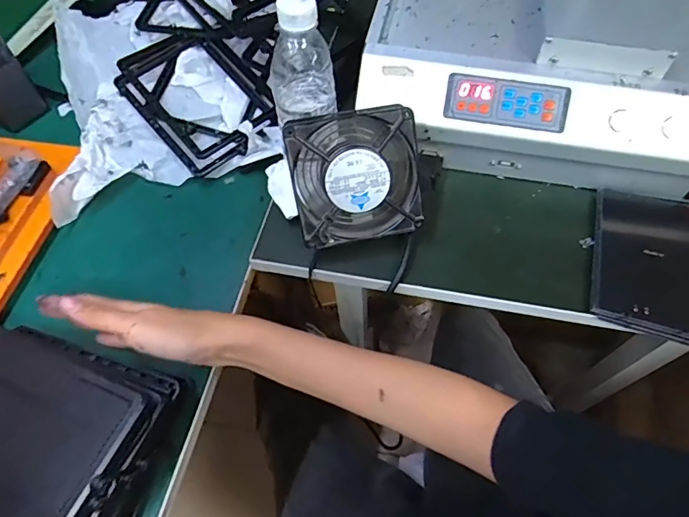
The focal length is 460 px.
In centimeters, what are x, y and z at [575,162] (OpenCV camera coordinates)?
(23.8, -9.9, 44.8)

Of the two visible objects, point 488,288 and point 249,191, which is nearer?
point 488,288

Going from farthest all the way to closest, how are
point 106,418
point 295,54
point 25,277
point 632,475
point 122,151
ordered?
1. point 122,151
2. point 25,277
3. point 295,54
4. point 106,418
5. point 632,475

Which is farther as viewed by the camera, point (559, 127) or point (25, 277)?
point (25, 277)

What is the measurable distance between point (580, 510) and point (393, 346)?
0.928m

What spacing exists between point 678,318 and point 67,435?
0.649 m

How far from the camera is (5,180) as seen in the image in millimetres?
481

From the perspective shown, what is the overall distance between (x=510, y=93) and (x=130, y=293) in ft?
1.355

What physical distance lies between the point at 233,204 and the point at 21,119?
28.7cm

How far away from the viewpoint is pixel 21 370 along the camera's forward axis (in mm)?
380

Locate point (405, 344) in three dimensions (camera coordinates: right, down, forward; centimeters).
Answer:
(16.5, 21.9, 122.0)

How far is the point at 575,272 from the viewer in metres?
0.449

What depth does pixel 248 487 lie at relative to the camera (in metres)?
1.022

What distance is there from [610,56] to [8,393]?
56.3 centimetres

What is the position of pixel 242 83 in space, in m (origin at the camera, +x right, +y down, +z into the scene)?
(-0.122, -0.216, 0.563)

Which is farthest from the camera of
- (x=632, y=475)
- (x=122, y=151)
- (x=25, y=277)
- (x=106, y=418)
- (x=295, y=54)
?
(x=122, y=151)

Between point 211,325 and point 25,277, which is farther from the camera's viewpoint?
point 25,277

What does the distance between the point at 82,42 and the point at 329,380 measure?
1.816ft

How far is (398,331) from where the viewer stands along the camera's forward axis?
122.2 cm

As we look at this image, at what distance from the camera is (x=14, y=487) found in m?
0.349

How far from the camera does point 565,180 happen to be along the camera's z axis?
19.07 inches

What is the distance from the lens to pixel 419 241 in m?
0.465

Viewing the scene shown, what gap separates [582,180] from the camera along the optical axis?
1.566 ft
